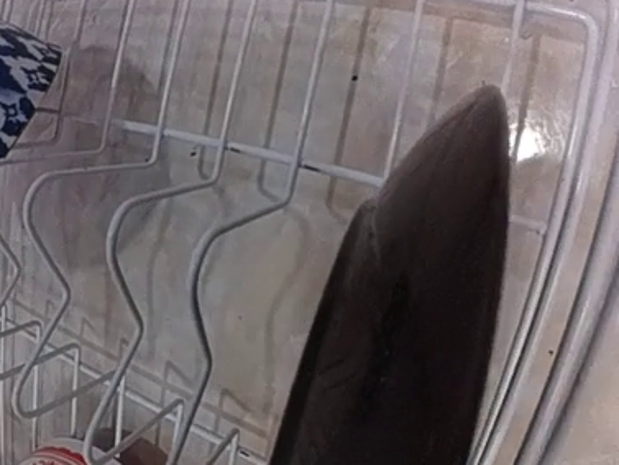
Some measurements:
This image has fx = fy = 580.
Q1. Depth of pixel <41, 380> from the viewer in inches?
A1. 11.7

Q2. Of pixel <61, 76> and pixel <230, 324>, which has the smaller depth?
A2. pixel <230, 324>

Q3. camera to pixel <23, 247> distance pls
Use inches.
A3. 11.7

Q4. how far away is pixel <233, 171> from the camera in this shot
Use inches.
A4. 9.0

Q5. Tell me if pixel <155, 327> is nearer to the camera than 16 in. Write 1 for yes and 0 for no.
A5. 1

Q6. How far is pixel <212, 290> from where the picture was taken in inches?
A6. 9.3

